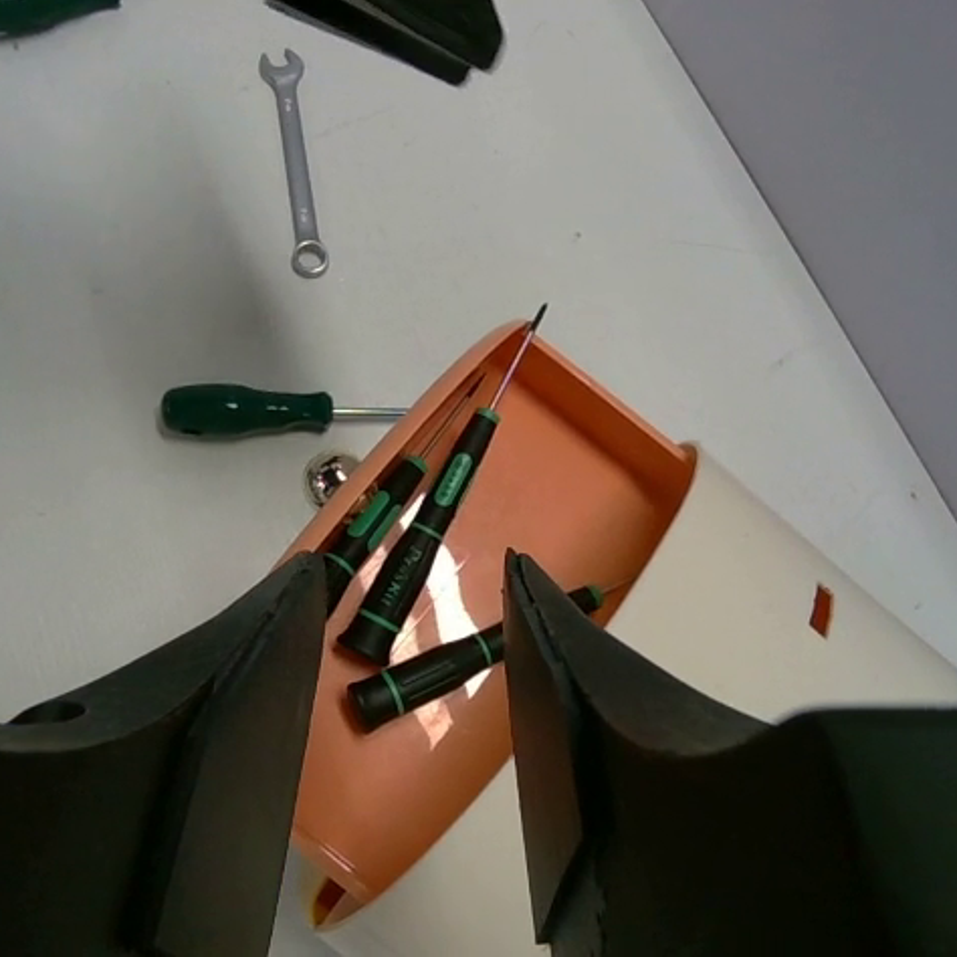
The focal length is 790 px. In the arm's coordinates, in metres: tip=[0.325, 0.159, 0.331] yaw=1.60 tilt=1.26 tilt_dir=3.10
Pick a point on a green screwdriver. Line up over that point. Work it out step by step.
Green screwdriver: at (372, 632)
Going straight down, the gripper lands at: (343, 668)
Offset right in the image ≈ 0.008 m
Offset up in the image ≈ 0.010 m
Image right, in the arm's axes = (cos(yaw), sin(yaw)) = (cos(1.60), sin(1.60)) = (-0.029, 1.000)
Image up, in the arm's axes = (-sin(yaw), cos(yaw)) = (-1.000, -0.029)
Move = offset right · image right + offset up · image up = 0.008 · (-0.029, 1.000) + 0.010 · (-1.000, -0.029) = (-0.010, 0.008) m
Target = tip + move = (0.325, 0.159) + (-0.010, 0.008) = (0.315, 0.167) m
Distance to move = √((-0.010)² + 0.008²) = 0.013 m
Lined up before the move (within 0.02 m)? 0.013 < 0.02, so yes
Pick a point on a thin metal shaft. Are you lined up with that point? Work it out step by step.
Thin metal shaft: at (493, 402)
Going straight down, the gripper lands at: (343, 668)
Offset right in the image ≈ 0.050 m
Offset up in the image ≈ 0.099 m
Image right, in the arm's axes = (cos(yaw), sin(yaw)) = (cos(1.60), sin(1.60)) = (-0.029, 1.000)
Image up, in the arm's axes = (-sin(yaw), cos(yaw)) = (-1.000, -0.029)
Move = offset right · image right + offset up · image up = 0.050 · (-0.029, 1.000) + 0.099 · (-1.000, -0.029) = (-0.100, 0.047) m
Target = tip + move = (0.325, 0.159) + (-0.100, 0.047) = (0.225, 0.206) m
Distance to move = √((-0.100)² + 0.047²) = 0.110 m
Lined up (within 0.02 m)? 0.110 ≥ 0.02, so no
